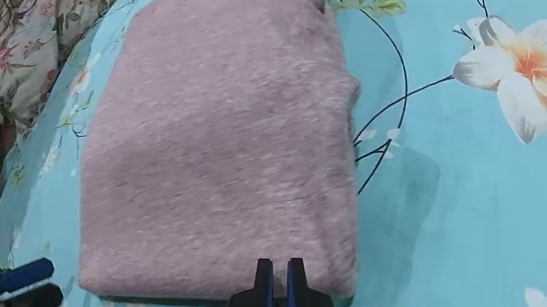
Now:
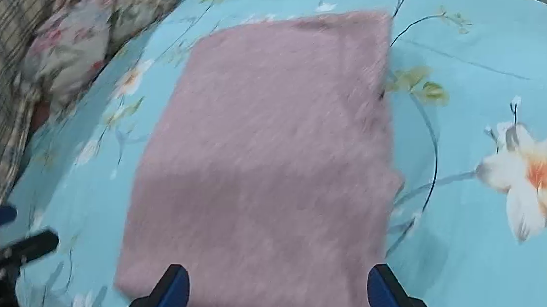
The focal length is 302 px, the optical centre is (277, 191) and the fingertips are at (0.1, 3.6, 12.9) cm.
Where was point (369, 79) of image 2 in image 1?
out of view
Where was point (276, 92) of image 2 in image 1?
[206, 36]
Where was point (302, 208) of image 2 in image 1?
[245, 148]
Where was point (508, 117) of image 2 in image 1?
[478, 12]
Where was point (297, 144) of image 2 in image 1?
[229, 79]
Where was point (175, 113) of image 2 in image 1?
[112, 91]
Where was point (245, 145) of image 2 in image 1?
[177, 97]
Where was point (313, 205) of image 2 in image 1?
[257, 141]
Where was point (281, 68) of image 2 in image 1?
[211, 15]
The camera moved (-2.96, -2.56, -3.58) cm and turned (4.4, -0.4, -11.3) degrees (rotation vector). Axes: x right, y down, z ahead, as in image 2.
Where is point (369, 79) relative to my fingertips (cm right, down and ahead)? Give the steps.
In image 1: out of view, so can't triangulate
Depth by eye ~ 22.9 cm
Right of the camera ~ 7.6 cm
Down from the camera ~ -9.2 cm
Offset = (right, down, depth) - fingertips = (7.6, -9.2, 22.9) - (0.1, 3.6, 12.9) = (7.5, -12.8, 10.0) cm
Between the fingers? no
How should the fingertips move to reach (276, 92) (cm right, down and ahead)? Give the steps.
In image 1: (206, 36)
Lens distortion: too large to triangulate
Depth by eye ~ 25.4 cm
Right of the camera ~ 0.0 cm
Down from the camera ~ -8.7 cm
Offset = (right, down, depth) - fingertips = (0.0, -8.7, 25.4) - (0.1, 3.6, 12.9) = (-0.1, -12.3, 12.5) cm
Between the fingers? no
